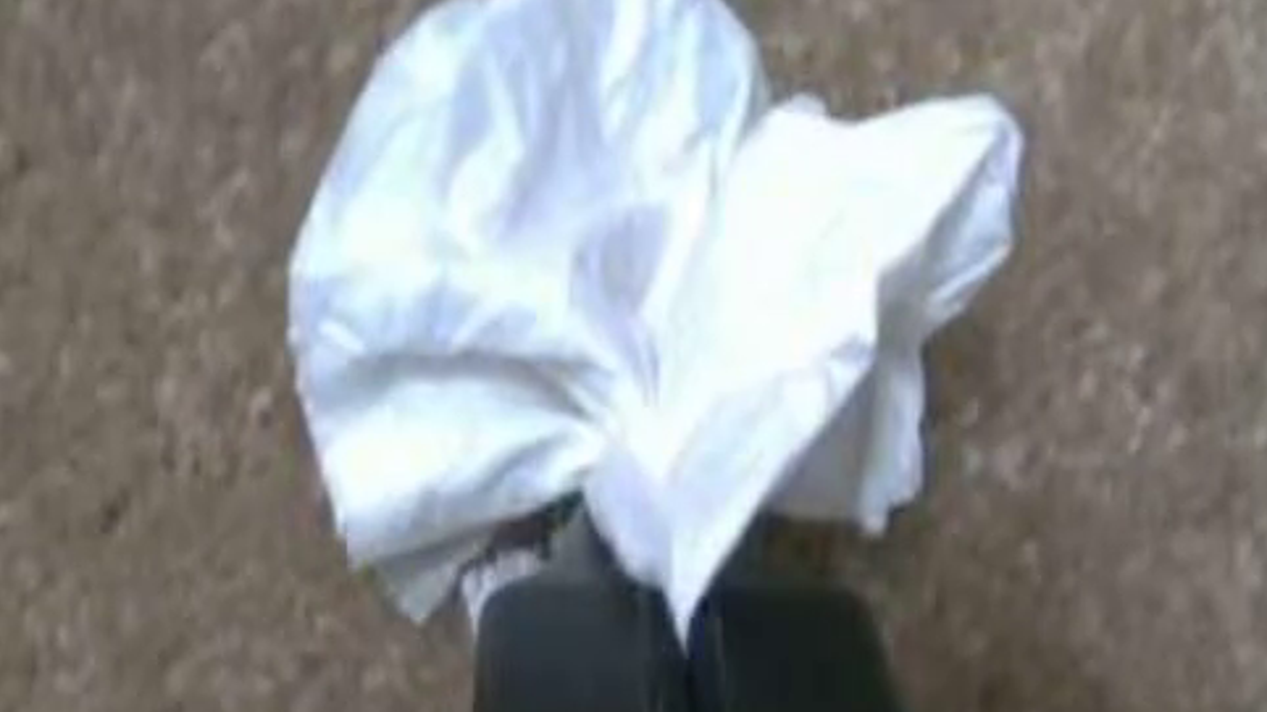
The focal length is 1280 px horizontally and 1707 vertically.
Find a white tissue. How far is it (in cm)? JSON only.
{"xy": [611, 282], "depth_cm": 11.8}
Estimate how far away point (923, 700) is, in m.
0.122
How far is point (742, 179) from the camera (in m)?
0.120
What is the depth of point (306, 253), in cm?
11.8
